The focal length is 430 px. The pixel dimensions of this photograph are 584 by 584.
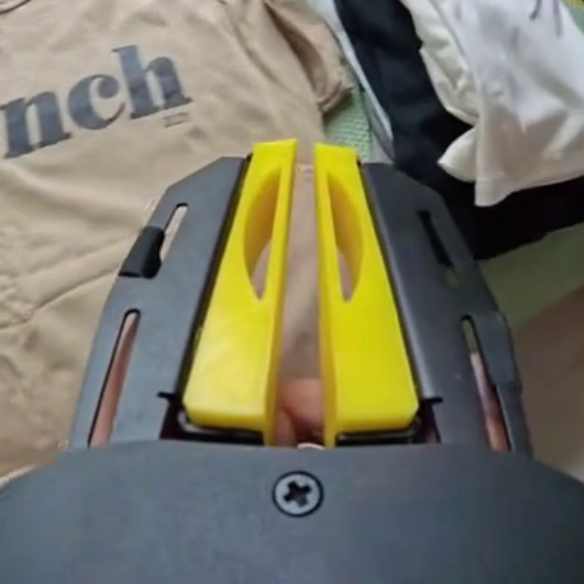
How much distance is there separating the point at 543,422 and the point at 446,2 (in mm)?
930

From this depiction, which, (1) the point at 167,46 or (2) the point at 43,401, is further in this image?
(1) the point at 167,46

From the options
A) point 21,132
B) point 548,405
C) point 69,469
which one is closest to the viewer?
point 69,469

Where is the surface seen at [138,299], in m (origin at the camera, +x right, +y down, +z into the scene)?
(-0.030, 0.002, 0.083)

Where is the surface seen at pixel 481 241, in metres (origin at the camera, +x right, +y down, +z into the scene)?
(0.153, -0.035, 0.324)

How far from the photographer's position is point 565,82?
0.294 m

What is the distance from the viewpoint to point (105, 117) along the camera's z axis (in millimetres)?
345

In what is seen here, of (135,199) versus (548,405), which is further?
(548,405)

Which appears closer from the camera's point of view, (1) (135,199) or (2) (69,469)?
(2) (69,469)

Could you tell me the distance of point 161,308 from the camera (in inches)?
3.22

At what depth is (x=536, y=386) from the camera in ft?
2.952

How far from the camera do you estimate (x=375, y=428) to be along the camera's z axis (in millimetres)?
72

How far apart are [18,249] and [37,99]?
0.150 metres

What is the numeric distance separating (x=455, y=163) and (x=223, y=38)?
265 mm

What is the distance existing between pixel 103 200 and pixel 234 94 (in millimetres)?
155

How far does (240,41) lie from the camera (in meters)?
0.378

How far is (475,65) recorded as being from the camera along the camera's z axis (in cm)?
26.1

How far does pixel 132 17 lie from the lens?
375 millimetres

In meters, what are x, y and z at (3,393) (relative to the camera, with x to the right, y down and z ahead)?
(-0.214, 0.089, 0.284)

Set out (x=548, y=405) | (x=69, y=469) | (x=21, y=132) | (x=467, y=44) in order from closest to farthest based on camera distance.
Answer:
(x=69, y=469), (x=467, y=44), (x=21, y=132), (x=548, y=405)

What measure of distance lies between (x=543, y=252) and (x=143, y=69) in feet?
1.504

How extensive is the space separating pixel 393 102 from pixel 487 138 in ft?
0.303

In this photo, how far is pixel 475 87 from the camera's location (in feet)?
0.868
